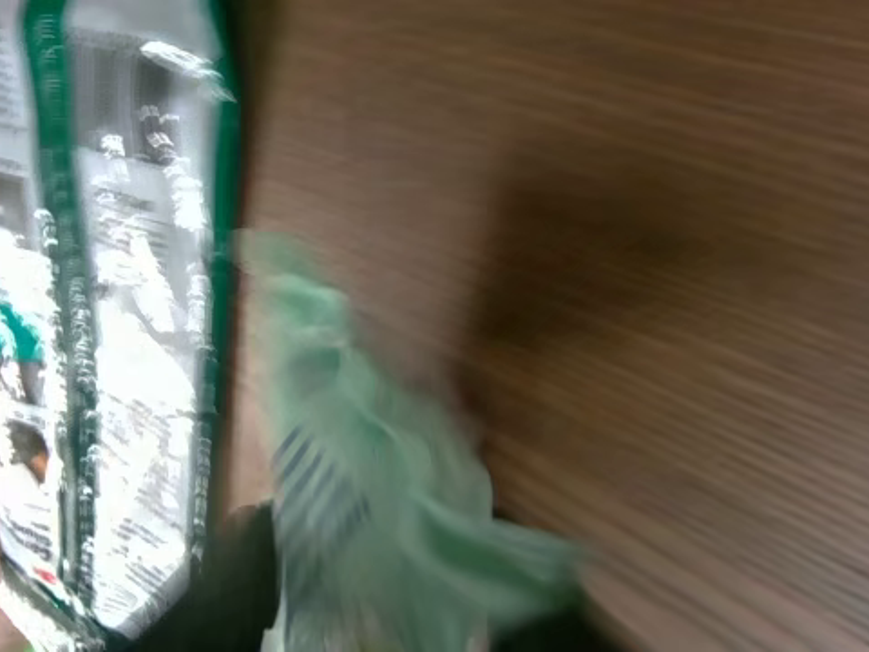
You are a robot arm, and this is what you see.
| remaining gripper advance to the package at <87, 102> | 10.4 centimetres. |
| side offset from the jaws to the package at <87, 102> | 7.9 centimetres left. |
| gripper-frame vertical shift to the package at <87, 102> | 6.0 centimetres up. |
